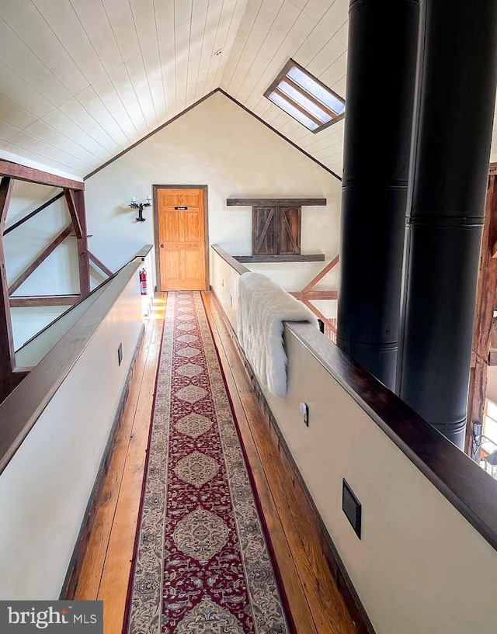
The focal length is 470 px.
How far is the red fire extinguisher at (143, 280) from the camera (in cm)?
583.6
